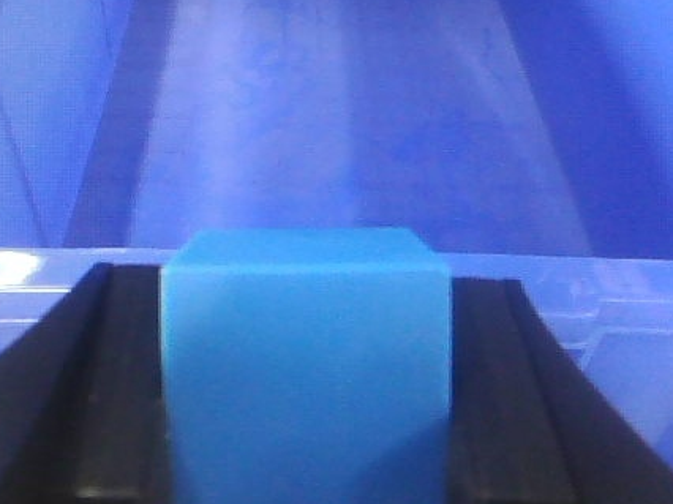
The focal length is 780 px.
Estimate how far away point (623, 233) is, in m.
0.432
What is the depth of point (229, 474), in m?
0.096
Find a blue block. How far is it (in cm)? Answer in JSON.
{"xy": [308, 335], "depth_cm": 9.1}
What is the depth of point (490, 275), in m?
0.231
